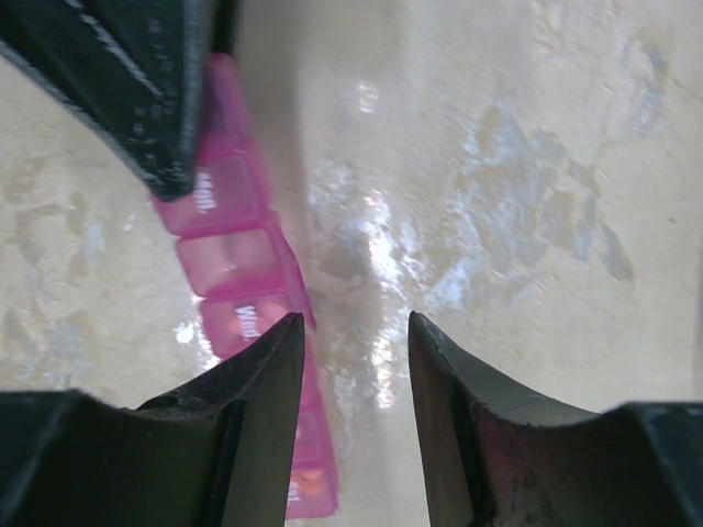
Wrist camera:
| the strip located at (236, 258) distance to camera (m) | 0.17 |
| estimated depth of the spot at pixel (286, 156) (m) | 0.20 |
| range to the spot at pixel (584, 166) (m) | 0.22 |
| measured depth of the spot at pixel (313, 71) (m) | 0.20 |
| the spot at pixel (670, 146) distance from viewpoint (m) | 0.22 |
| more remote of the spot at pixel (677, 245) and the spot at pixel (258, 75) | spot at pixel (677, 245) |
